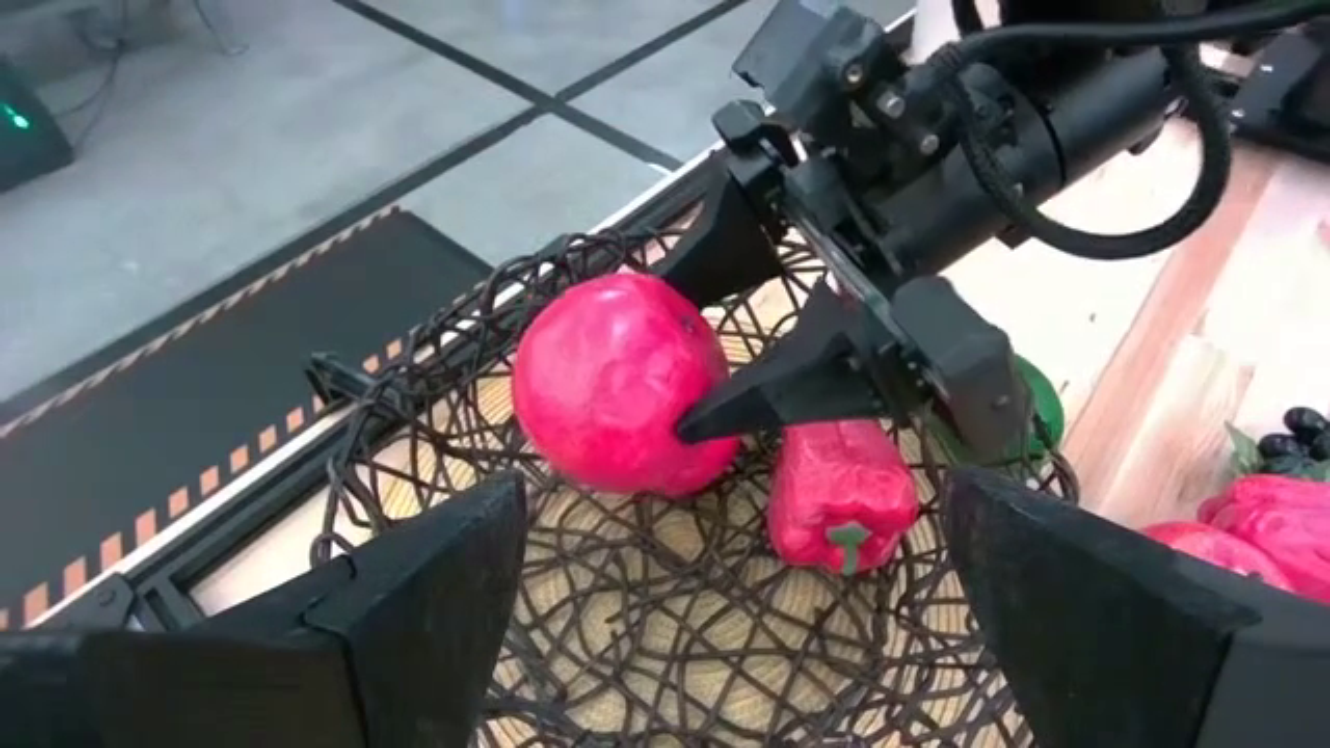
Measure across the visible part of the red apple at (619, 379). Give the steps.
Physical size ≈ 8.0 cm
Edges: (604, 277), (637, 491)
Apparent size = √((637 - 604)² + (491 - 277)²) = 217 px
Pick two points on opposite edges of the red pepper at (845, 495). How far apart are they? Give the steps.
Physical size ≈ 6.8 cm
Edges: (773, 482), (916, 508)
Apparent size = √((916 - 773)² + (508 - 482)²) = 145 px
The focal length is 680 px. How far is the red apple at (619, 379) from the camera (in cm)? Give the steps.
Distance = focal length · physical size / apparent size = 680 · 8.0 / 217 = 25.1 cm
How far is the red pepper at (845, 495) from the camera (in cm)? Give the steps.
Distance = focal length · physical size / apparent size = 680 · 6.8 / 145 = 31.9 cm
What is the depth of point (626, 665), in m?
0.328
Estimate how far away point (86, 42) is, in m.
2.527
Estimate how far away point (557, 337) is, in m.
0.240
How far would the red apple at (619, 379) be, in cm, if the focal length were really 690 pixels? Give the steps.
Distance = focal length · physical size / apparent size = 690 · 8.0 / 217 = 25.4 cm
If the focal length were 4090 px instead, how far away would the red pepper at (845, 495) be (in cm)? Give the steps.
Distance = focal length · physical size / apparent size = 4090 · 6.8 / 145 = 191.8 cm
